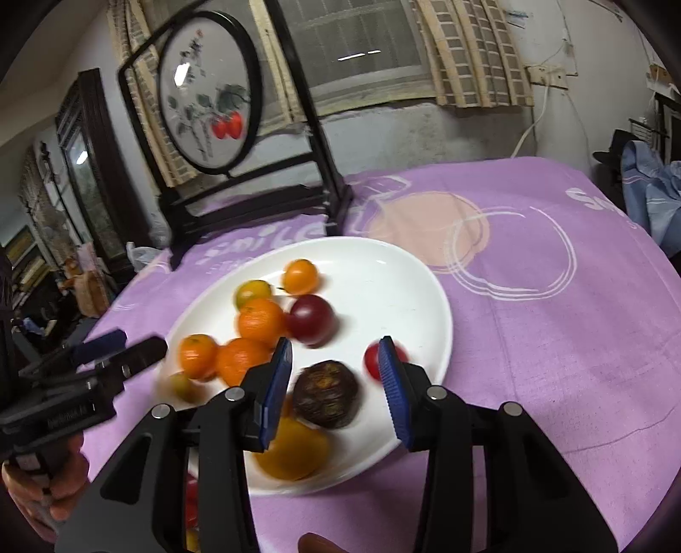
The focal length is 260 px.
Which direction, left or right, would you tug the black stand at <204, 94> to get it farther from the middle of the image? Answer: left
In photo terms, if a rope tied to the black stand at <204, 94> is pulled leftwards, does the black stand at <204, 94> move away from the centre or toward the centre? Answer: away from the centre
